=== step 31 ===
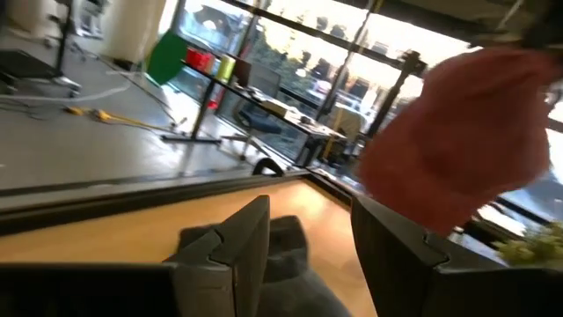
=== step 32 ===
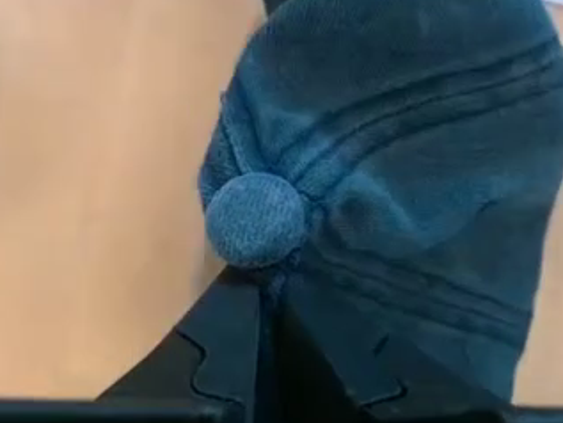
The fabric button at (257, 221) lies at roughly ten centimetres from the camera.
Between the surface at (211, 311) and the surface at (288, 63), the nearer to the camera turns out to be the surface at (211, 311).
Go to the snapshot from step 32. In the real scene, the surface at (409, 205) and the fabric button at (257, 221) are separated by three centimetres, point to point.
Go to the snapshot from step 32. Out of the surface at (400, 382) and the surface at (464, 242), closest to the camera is the surface at (400, 382).
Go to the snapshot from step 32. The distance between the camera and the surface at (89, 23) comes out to twenty-seven centimetres.
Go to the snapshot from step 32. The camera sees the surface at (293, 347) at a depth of eight centimetres.
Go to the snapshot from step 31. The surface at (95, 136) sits two hundred forty-three centimetres from the camera.
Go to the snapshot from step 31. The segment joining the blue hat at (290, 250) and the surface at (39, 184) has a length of one hundred ninety-two centimetres.
